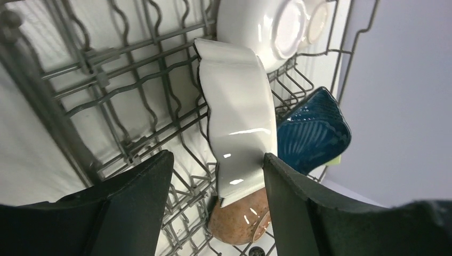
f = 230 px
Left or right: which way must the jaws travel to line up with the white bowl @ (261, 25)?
right
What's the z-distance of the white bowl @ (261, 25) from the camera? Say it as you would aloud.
twenty-one centimetres
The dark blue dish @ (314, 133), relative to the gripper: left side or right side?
right
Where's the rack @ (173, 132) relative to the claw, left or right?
left
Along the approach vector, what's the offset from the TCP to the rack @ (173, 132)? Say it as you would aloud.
seven centimetres
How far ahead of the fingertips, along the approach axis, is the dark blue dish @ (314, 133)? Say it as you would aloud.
fifteen centimetres
